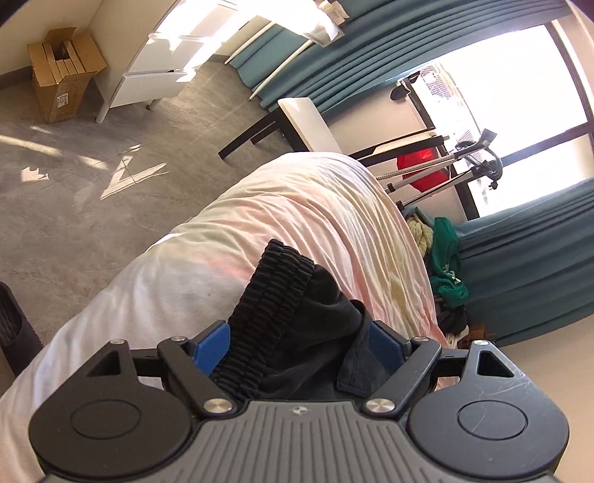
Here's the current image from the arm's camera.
(1) Which is nearest the camera out of the white chair at [308, 123] and the spot at pixel [459, 398]?
Solution: spot at pixel [459, 398]
(2) What is the depth value of the spot at pixel [307, 26]? Answer in meters. Roughly is fine.
Solution: 1.03
(3) Tell which is farther away: the spot at pixel [118, 161] or the spot at pixel [163, 101].
Solution: spot at pixel [163, 101]
(4) So how far is the white chair at [308, 123] from the spot at pixel [118, 161]? Answer in meters. Roughly is fine.
Solution: 0.87
(5) Quick one: the spot at pixel [457, 253] nearer the lens than the spot at pixel [113, 224]? Answer yes or no.
Solution: No
(6) What is the depth value of the spot at pixel [407, 402]? Answer in meters. Roughly is fine.
Solution: 0.06
